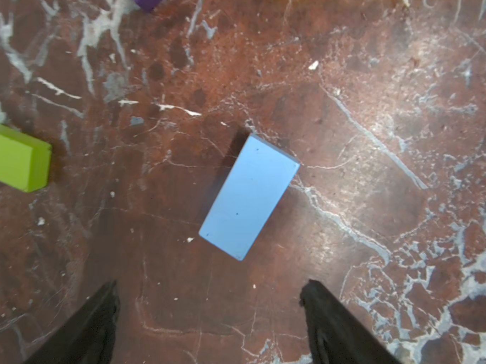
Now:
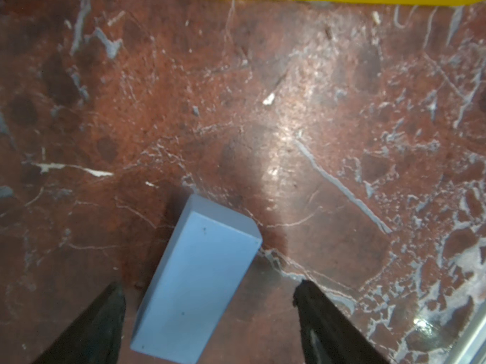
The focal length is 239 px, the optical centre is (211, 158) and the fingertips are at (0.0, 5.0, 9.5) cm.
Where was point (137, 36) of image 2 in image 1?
[226, 24]
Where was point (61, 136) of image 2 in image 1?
[174, 87]
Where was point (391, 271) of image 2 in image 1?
[428, 228]
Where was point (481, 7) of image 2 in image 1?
out of view
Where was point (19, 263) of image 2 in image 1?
[139, 169]
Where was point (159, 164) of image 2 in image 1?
[231, 109]
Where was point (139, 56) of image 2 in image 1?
[226, 37]
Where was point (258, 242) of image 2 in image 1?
[295, 166]
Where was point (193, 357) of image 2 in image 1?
[241, 253]
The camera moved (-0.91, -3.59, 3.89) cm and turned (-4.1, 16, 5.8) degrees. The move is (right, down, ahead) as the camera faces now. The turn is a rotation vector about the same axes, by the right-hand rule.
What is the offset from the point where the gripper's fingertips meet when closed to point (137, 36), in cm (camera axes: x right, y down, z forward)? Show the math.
Match in image 1: (226, 24)
Lens distortion: small, but non-square pixels can throw off triangulation
Depth ≈ 7.8 cm
Right of the camera ≈ -2.4 cm
Down from the camera ≈ -3.7 cm
Offset = (right, down, depth) - fingertips = (-2.4, -3.7, 7.8) - (0.0, 5.0, 9.5) = (-2.4, -8.7, -1.7) cm
Would closing now pinch that exact spot? no
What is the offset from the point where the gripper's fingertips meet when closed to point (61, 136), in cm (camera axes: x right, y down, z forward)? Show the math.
Match in image 1: (174, 87)
Lens distortion: small, but non-square pixels can throw off triangulation
Depth ≈ 8.4 cm
Right of the camera = (x - centre x) · depth / focal length = (61 - 211) · 8.4 / 239 = -5.3 cm
Down from the camera = (y - centre y) · depth / focal length = (136 - 158) · 8.4 / 239 = -0.8 cm
Offset = (right, down, depth) - fingertips = (-5.3, -0.8, 8.4) - (0.0, 5.0, 9.5) = (-5.3, -5.8, -1.1) cm
Would closing now pinch that exact spot? no
